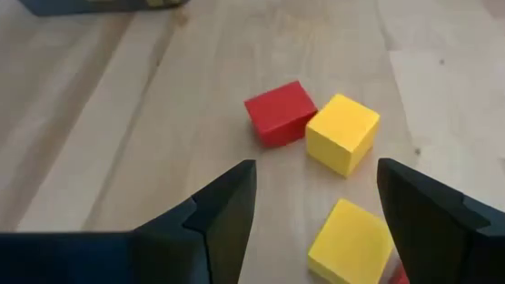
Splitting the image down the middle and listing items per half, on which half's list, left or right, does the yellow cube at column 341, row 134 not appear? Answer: Left.
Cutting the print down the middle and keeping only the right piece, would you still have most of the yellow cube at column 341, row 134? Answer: Yes.
